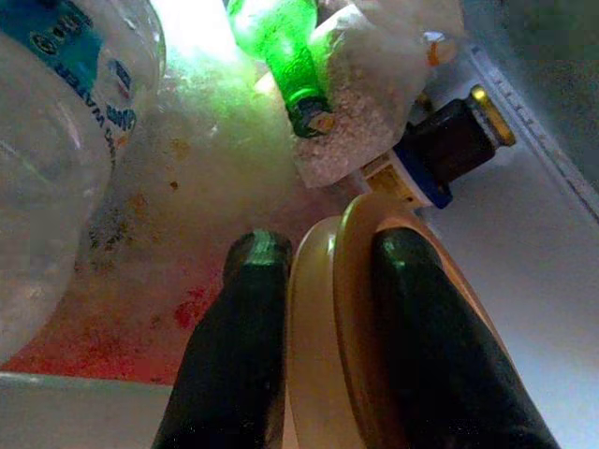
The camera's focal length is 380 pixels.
Locate the green bottle and estimate the distance from the camera (mm). Write "none" for anything that's not in the picture.
Answer: x=284, y=47, 252 millimeters
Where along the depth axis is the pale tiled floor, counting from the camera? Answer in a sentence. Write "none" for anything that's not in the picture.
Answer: none
